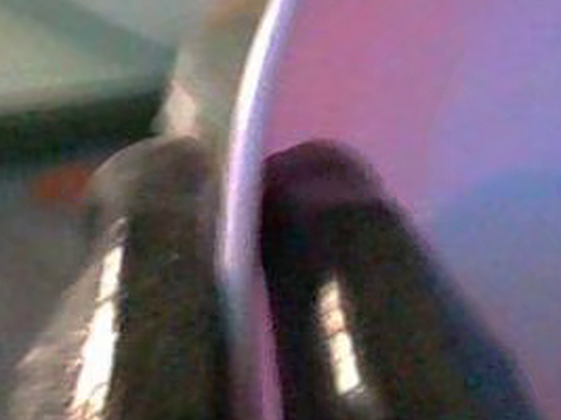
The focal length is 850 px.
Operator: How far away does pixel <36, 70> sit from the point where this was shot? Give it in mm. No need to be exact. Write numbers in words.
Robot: Two hundred ninety-eight millimetres
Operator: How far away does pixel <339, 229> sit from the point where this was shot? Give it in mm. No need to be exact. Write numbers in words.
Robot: Seventy-two millimetres
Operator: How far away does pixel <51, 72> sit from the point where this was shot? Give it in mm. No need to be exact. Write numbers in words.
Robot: Three hundred millimetres
